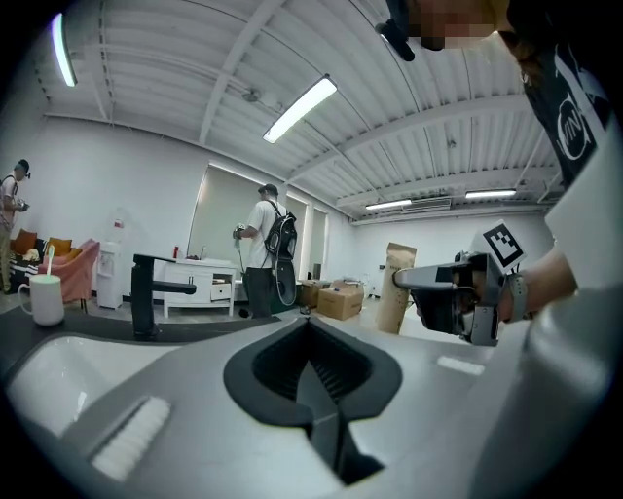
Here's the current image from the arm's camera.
Q: Is the spot at x=292, y=166 nearer to the point the photo was taken from than the spot at x=379, y=274? True or false?
A: True.
Q: dist the spot at x=186, y=227 to the spot at x=348, y=292? Answer in a sentence.
A: I'd say 319 cm.
Q: Does the spot at x=186, y=227 sit beyond the 100 cm mark from the camera? True or false?
A: True.
